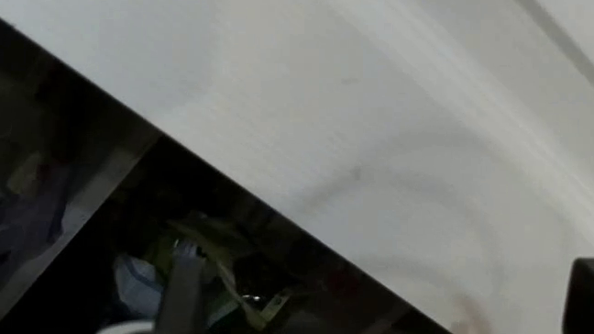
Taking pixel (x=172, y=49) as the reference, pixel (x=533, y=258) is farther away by 6.9 centimeters.
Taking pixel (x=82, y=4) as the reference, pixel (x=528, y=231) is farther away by 7.6 centimeters.
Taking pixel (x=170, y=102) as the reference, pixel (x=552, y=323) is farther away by 8.0 centimeters.
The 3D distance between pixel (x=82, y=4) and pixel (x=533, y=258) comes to 19.9 centimeters.
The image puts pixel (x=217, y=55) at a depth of 21.6 centimeters.
